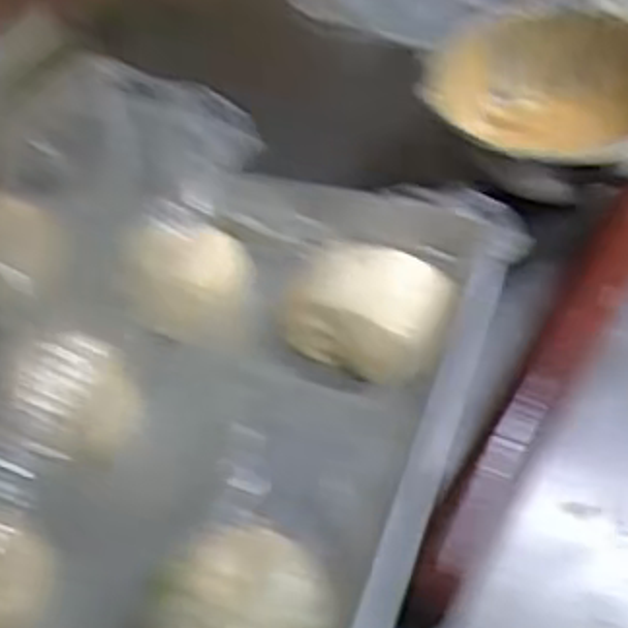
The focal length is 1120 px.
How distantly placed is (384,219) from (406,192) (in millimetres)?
21

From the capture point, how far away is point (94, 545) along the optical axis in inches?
22.38

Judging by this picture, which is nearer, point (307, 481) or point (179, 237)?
point (307, 481)

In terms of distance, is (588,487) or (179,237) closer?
(588,487)

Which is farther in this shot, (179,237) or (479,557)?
(179,237)

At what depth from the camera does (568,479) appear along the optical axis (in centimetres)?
57.0

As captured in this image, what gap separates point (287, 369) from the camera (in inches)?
25.92

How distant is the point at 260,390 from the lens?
652 millimetres

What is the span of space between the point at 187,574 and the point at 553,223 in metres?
0.344

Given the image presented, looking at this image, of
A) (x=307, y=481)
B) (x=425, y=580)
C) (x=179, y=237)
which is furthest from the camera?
(x=179, y=237)

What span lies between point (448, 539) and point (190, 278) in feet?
0.729

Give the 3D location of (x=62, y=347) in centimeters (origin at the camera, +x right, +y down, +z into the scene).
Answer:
(-12.2, 1.7, 56.5)

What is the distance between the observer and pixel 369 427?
59.8cm

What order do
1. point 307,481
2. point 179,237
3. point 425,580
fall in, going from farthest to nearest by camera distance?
1. point 179,237
2. point 307,481
3. point 425,580

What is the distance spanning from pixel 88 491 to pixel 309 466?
113 mm

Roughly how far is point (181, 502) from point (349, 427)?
0.097 m

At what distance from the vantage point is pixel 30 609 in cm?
54.3

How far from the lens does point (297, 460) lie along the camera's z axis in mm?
603

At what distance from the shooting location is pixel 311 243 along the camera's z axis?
0.688m

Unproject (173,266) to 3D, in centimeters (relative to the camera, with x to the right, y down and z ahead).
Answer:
(-8.1, -2.7, 66.2)

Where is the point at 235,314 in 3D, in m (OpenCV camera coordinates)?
(-0.046, 0.001, 0.671)

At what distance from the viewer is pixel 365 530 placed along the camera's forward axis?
0.555m

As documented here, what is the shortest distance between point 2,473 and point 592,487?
28.9 cm
